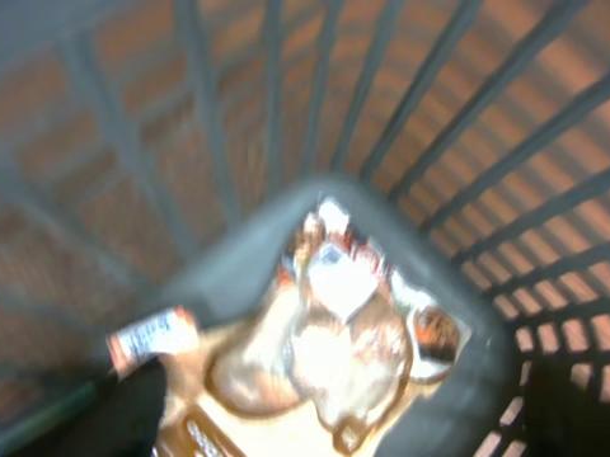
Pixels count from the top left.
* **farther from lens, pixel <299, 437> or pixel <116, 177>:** pixel <299, 437>
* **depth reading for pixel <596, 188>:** 0.19 m
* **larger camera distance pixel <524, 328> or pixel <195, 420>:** pixel <524, 328>
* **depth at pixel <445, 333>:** 0.32 m
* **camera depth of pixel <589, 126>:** 0.18 m
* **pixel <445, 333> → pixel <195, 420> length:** 0.19 m
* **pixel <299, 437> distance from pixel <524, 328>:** 0.18 m
